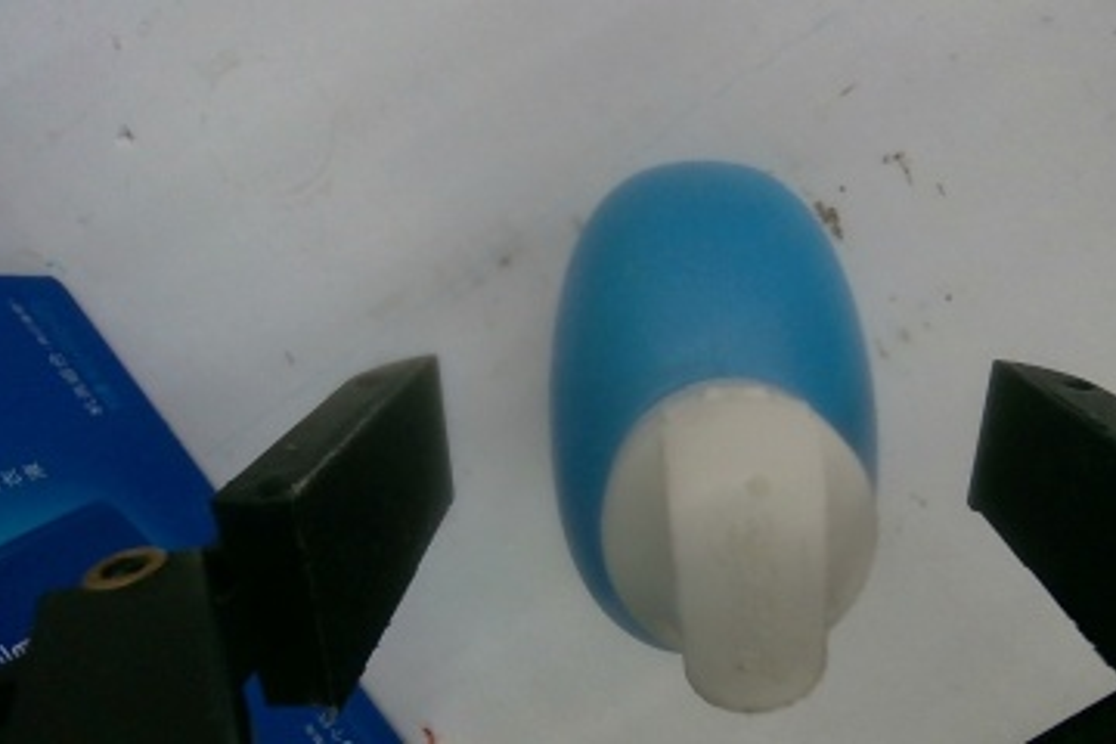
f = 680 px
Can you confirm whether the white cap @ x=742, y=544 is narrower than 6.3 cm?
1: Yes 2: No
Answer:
1
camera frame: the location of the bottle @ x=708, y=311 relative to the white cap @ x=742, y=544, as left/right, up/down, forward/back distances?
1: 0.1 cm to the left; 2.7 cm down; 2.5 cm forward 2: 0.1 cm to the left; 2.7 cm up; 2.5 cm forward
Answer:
2
